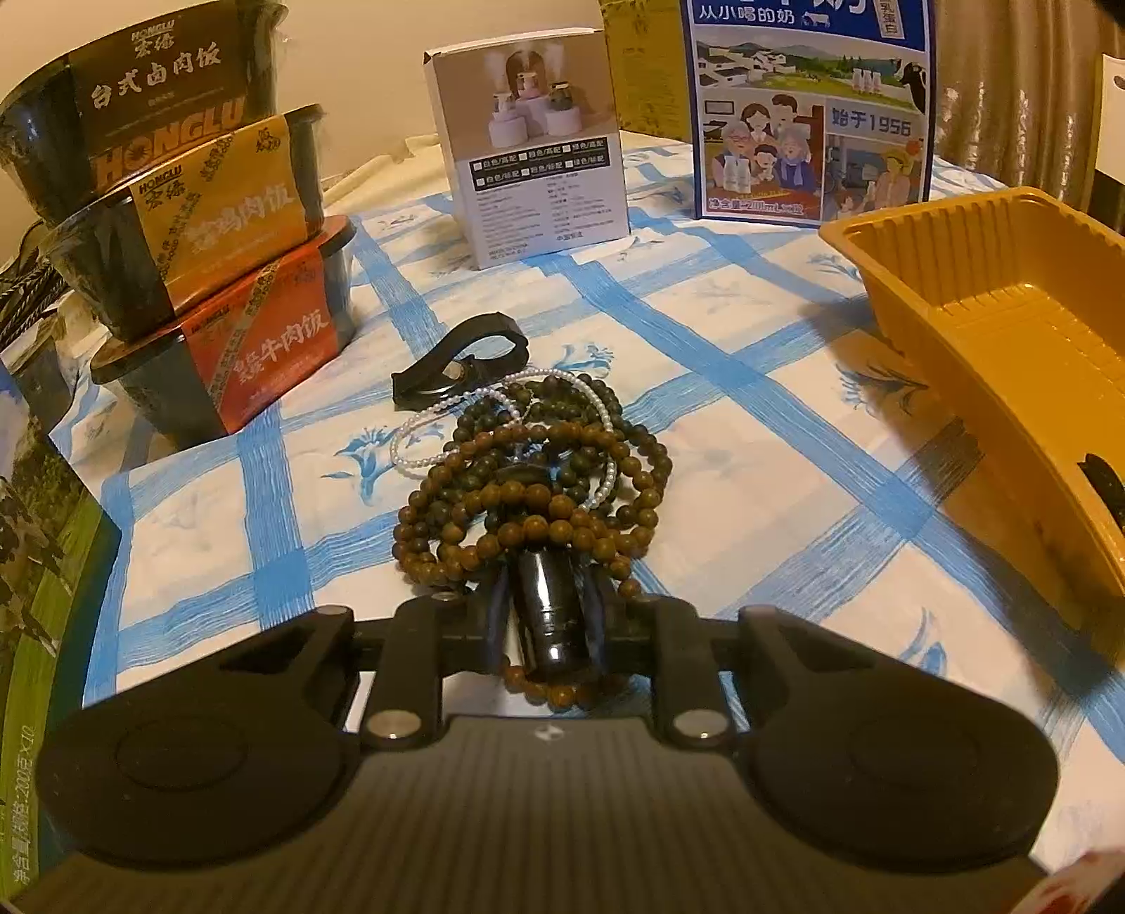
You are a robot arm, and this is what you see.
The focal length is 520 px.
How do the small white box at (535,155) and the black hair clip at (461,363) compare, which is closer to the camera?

the black hair clip

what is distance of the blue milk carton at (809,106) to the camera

about 32.9 centimetres

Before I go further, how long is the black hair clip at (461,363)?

about 7.7 centimetres

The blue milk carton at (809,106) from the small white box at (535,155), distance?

about 23.9 centimetres

